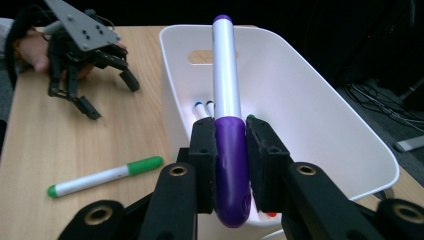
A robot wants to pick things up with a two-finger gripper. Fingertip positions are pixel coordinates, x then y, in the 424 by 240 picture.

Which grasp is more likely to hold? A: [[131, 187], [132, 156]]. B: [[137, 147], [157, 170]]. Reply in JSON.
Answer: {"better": "A", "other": "off_balance"}

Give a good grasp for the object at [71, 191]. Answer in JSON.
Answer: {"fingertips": [[109, 166], [114, 189]]}

